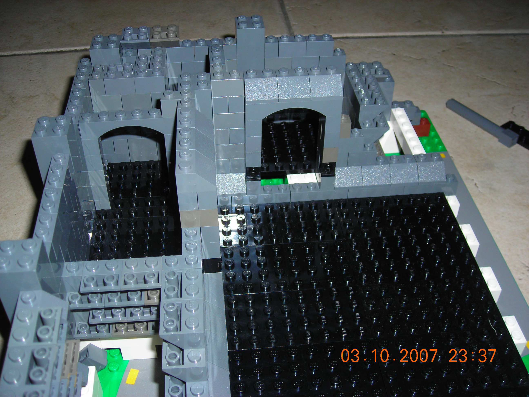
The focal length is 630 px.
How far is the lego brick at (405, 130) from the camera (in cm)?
37.2
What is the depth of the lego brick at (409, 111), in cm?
40.5
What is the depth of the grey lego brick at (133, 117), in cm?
29.6
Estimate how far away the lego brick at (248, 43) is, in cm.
35.9
